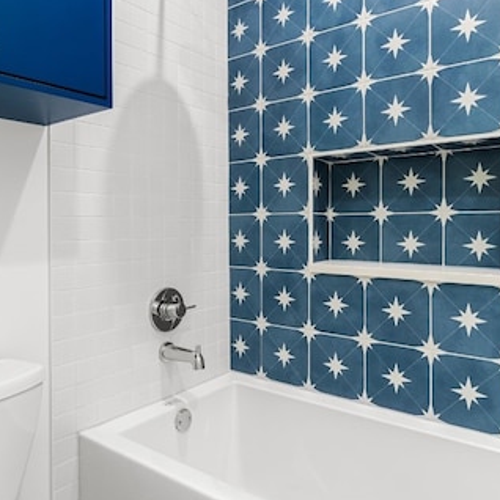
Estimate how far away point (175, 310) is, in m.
1.79
